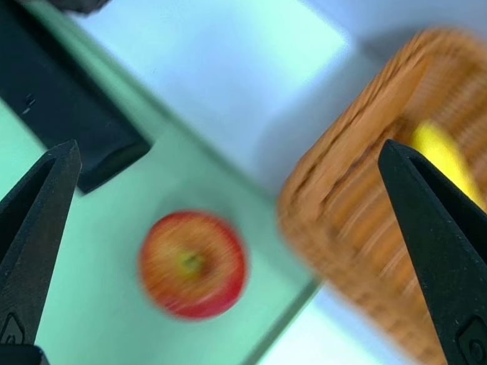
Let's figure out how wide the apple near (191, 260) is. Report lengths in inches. 2.8 in
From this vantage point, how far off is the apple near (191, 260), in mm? 264 mm
